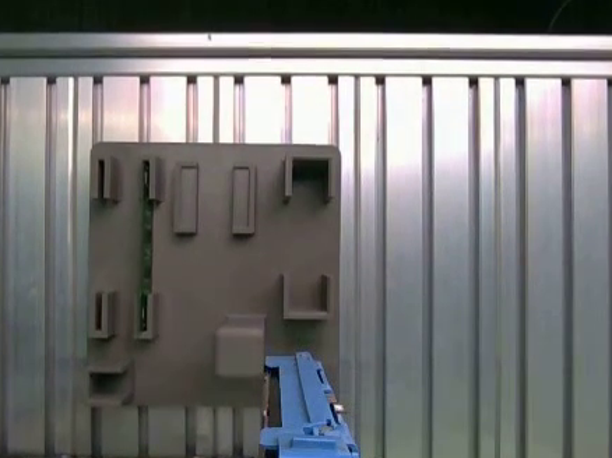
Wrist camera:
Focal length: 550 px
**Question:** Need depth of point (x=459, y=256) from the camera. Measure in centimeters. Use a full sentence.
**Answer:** Relative to the camera, point (x=459, y=256) sits at a depth of 47.5 cm.

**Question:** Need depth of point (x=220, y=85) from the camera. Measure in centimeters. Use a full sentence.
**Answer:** Relative to the camera, point (x=220, y=85) sits at a depth of 46.5 cm.

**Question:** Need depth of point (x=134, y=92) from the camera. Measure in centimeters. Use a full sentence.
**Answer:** Relative to the camera, point (x=134, y=92) sits at a depth of 45.9 cm.

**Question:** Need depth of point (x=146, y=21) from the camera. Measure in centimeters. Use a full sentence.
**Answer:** Relative to the camera, point (x=146, y=21) sits at a depth of 127.5 cm.

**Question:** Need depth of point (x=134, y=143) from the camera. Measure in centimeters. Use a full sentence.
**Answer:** Relative to the camera, point (x=134, y=143) sits at a depth of 44.9 cm.

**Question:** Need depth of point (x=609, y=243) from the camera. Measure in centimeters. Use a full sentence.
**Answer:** Relative to the camera, point (x=609, y=243) sits at a depth of 48.6 cm.

